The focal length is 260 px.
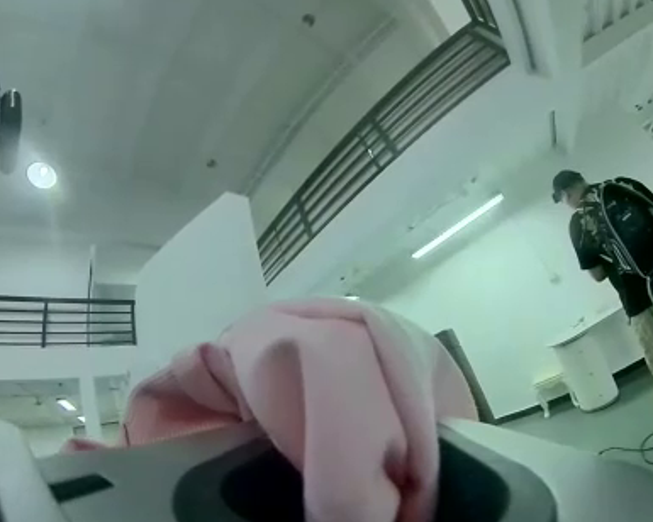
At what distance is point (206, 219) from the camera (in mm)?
1279

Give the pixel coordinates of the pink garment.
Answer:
[324,399]

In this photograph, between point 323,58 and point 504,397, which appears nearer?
point 504,397

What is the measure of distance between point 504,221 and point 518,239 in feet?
0.952

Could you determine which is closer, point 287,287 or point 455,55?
point 455,55

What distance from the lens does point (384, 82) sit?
4556 mm

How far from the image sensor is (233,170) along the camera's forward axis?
5853 mm

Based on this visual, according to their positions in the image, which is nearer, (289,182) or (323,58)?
(323,58)

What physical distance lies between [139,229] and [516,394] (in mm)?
7522

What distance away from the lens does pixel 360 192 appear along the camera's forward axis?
2.770 m

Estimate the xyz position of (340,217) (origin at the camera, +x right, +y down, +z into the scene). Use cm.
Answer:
(15.0, -50.1, 296.5)

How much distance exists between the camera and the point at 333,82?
467.2cm

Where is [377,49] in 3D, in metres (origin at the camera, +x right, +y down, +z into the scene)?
(0.824, -4.132, 4.229)

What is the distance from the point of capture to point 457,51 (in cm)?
210.9

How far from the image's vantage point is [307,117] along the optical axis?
5.233 metres

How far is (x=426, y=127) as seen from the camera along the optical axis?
7.563 feet

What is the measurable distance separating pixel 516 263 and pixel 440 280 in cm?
99.6

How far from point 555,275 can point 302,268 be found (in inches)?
121.43
